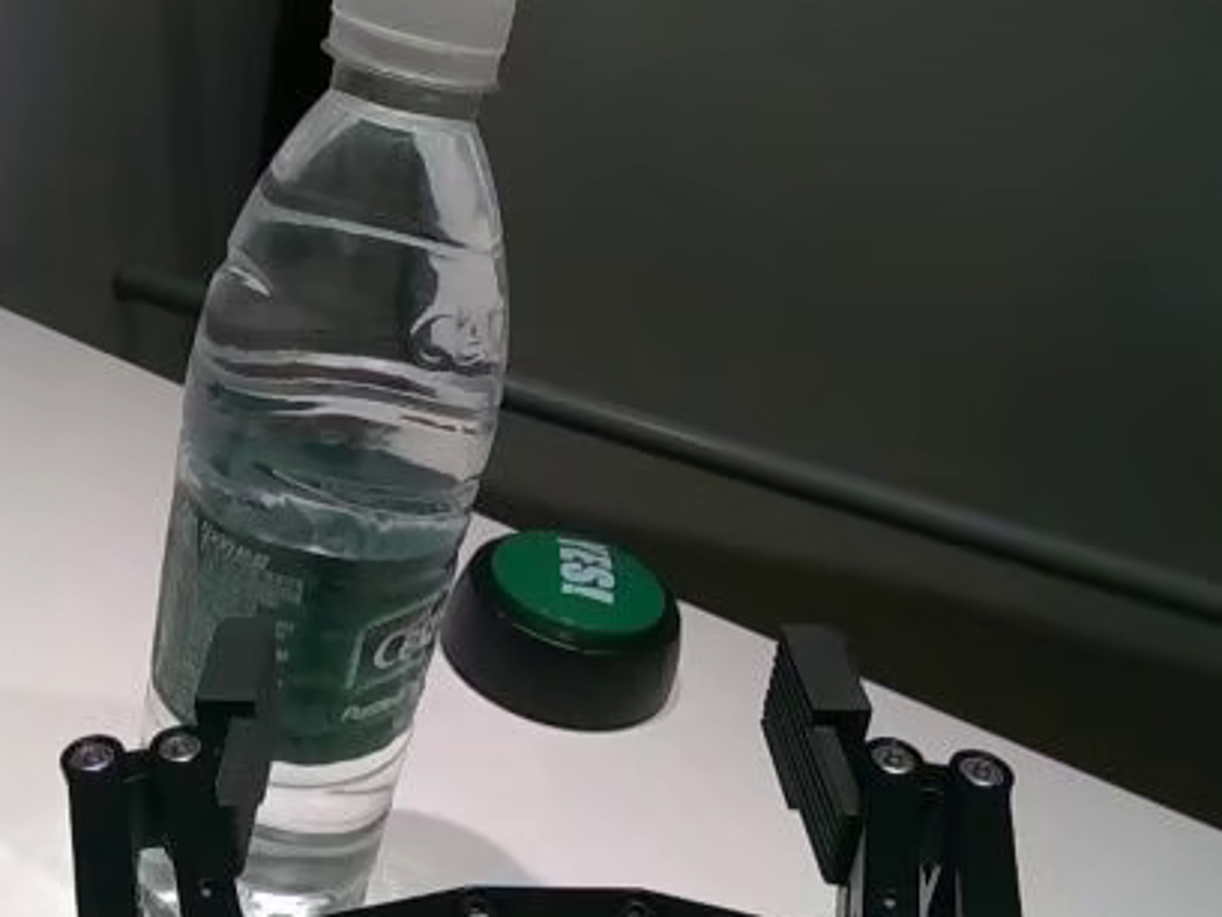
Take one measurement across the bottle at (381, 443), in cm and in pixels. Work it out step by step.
True size ≈ 6.3 cm
Edges: (185, 405), (488, 465)
Apparent size = sqrt((488 - 185)^2 + (465 - 405)^2) = 309 px
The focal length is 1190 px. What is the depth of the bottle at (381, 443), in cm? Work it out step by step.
Distance = focal length * true size / apparent size = 1190 * 6.3 / 309 = 24.3 cm
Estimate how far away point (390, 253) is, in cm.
21.7
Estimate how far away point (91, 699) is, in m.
0.36
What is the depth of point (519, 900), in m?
0.11
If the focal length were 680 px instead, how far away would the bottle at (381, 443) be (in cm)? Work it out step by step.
Distance = focal length * true size / apparent size = 680 * 6.3 / 309 = 13.9 cm
